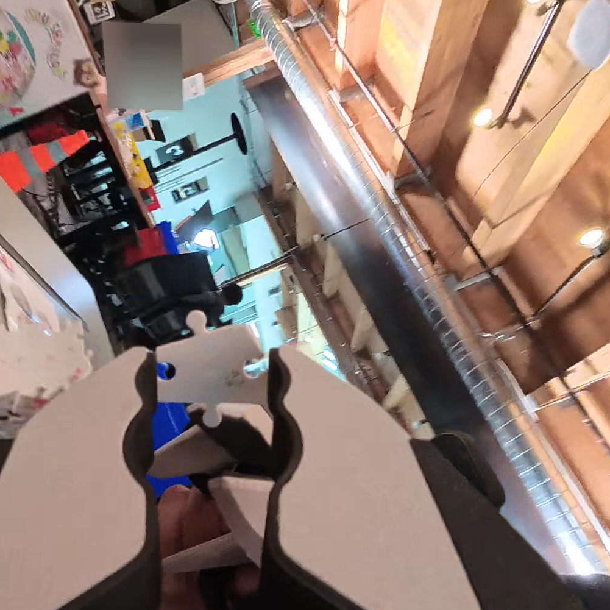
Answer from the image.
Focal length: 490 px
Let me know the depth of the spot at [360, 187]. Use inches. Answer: About 195.4 in
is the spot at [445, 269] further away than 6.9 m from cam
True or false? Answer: False
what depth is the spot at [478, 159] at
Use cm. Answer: About 459.3 cm
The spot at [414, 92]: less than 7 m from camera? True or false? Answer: True
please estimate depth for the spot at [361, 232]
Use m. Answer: About 5.374 m
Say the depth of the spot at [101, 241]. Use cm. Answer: About 359.9 cm
